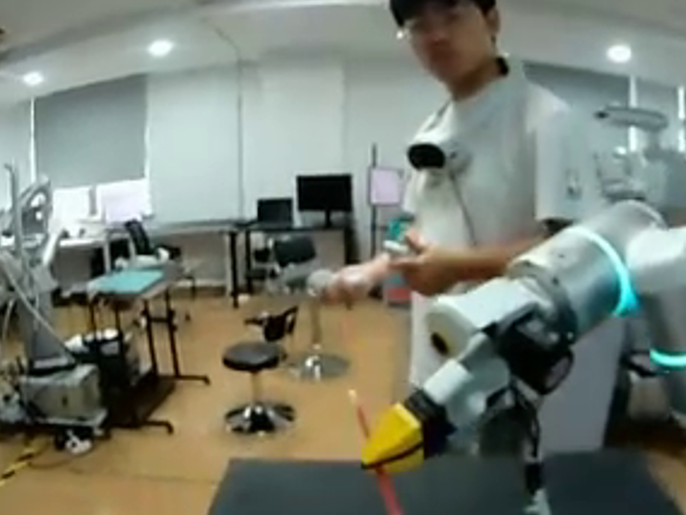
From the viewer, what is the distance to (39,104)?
16.682 feet

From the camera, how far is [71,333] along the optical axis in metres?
3.734

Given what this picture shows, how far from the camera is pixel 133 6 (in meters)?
3.263

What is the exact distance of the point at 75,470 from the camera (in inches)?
77.56

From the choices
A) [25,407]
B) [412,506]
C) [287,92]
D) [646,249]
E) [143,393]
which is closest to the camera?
[646,249]

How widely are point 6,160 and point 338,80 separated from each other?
379.4 centimetres

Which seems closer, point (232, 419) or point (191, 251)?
point (232, 419)

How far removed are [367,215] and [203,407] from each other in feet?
9.200

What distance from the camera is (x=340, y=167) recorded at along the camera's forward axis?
4.943 meters

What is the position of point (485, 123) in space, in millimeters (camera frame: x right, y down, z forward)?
(245, -243, 861)

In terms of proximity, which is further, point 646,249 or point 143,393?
point 143,393

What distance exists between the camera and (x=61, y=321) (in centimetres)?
412.0

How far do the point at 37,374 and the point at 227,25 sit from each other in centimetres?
294.2

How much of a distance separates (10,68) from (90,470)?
3.600 m

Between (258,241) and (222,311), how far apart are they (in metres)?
0.818

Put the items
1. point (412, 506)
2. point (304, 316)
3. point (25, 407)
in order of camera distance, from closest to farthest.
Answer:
point (412, 506) < point (25, 407) < point (304, 316)

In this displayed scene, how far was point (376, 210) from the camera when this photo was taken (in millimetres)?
4852

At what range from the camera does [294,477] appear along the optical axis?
0.718 metres

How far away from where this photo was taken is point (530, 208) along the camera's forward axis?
2.666 ft

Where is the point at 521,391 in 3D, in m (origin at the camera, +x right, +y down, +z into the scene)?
(0.148, 0.108, 0.394)

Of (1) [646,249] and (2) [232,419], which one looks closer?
(1) [646,249]

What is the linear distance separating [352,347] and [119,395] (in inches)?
64.72

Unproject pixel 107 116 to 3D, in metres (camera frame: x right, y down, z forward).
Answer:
(-2.569, -1.634, 5.061)
